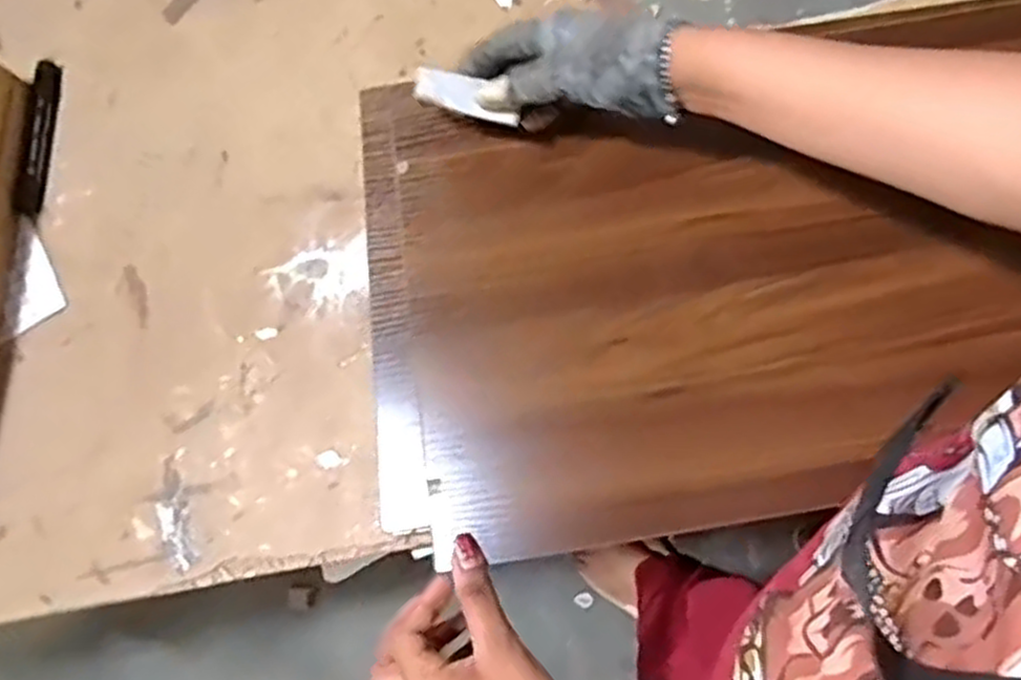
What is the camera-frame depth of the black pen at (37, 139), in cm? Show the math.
Opposite edges: (48, 59), (28, 219)
Real size across the line of sight ≈ 12.5 cm
Size in the image = √((48 - 28)² + (219 - 59)²) = 161 px
Focal length ≈ 790 px
Distance from the camera = focal length · real size / size in the image = 790 · 12.5 / 161 = 61.3 cm
